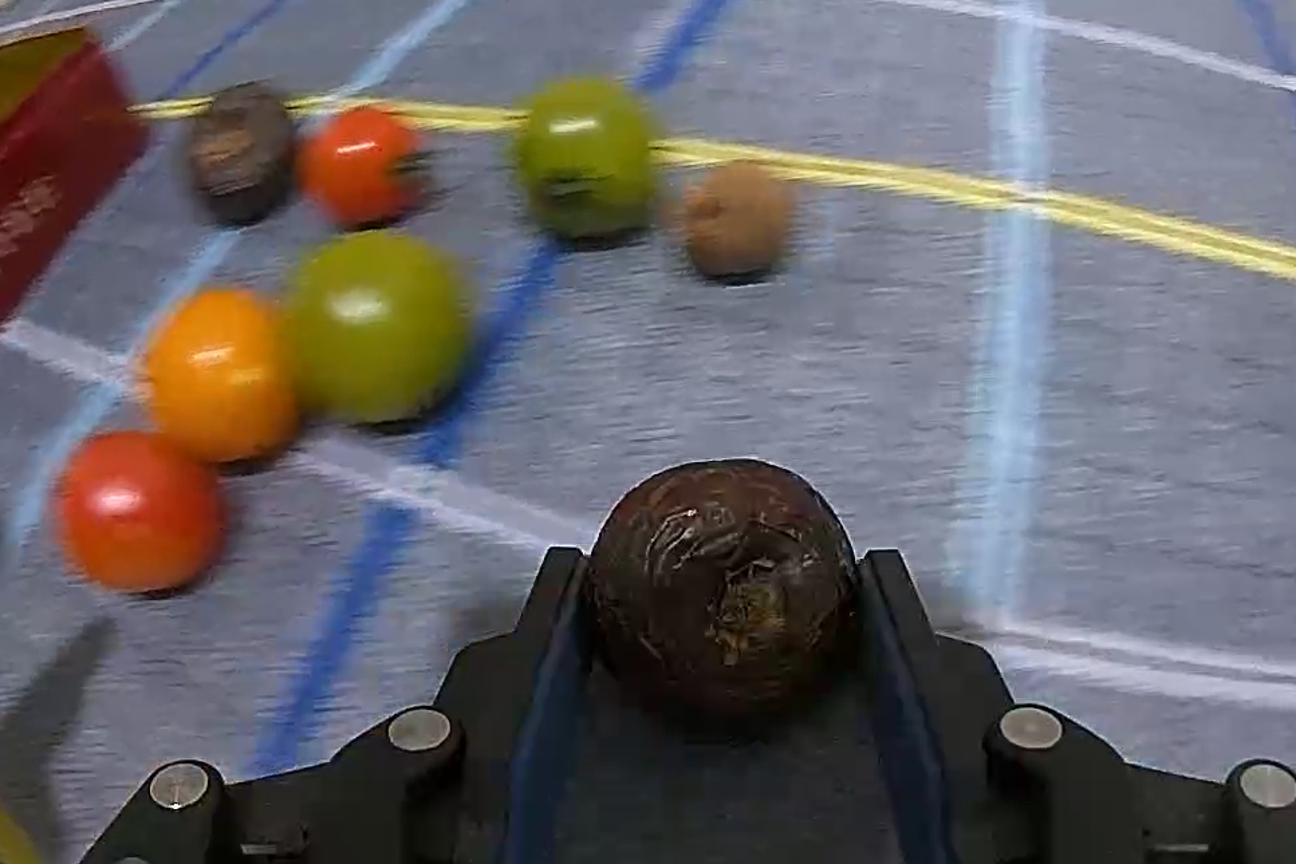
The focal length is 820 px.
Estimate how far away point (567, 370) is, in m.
0.165
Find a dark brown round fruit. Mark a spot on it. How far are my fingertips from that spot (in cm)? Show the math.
Where the fingertips would meet: pixel (724, 586), depth ~ 12.9 cm
Dark brown round fruit: pixel (724, 587), depth ~ 10.3 cm
Ahead = object depth - fingertip depth = 10.3 - 12.9 = -2.6 cm
Right of the fingertips ~ 0.0 cm
Down from the fingertips ~ -0.7 cm
Distance = sqrt(ahead**2 + right**2 + down**2) = sqrt((-2.6)**2 + 0.0**2 + (-0.7)**2) = 2.7 cm
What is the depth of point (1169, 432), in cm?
14.6
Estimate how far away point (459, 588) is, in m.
0.135
